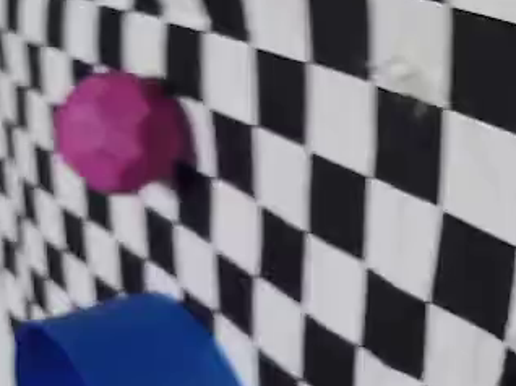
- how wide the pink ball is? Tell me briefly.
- Edge to edge, the pink ball spans 1.3 in.
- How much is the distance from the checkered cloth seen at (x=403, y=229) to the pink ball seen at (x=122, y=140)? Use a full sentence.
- The distance separating the checkered cloth seen at (x=403, y=229) and the pink ball seen at (x=122, y=140) is roughly 3.2 in.
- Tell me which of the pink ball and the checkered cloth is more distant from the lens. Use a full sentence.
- Looking at the pink ball and the checkered cloth, the one further back is the pink ball.
